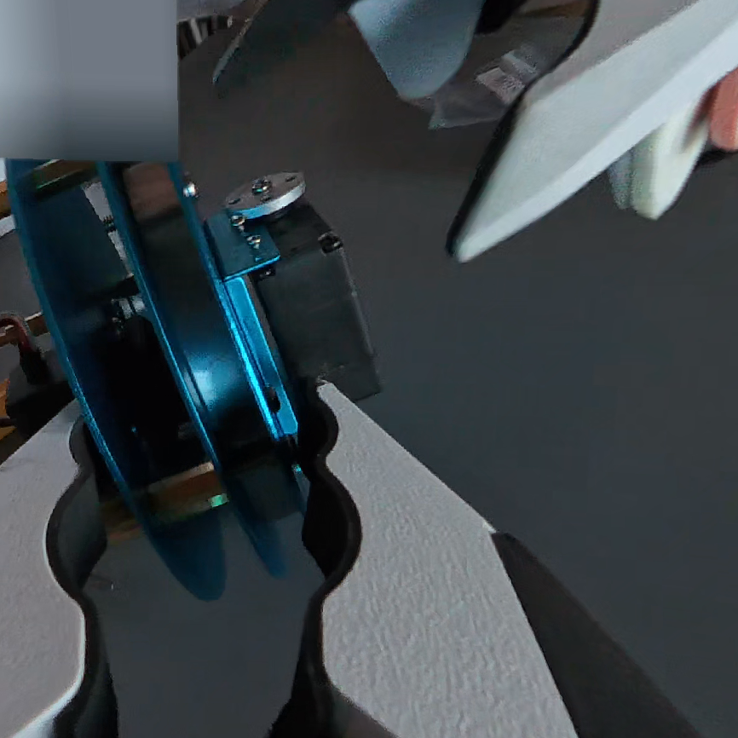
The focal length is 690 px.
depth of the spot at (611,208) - 26.6 cm
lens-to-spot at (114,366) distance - 11.9 cm
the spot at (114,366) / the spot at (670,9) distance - 11.0 cm
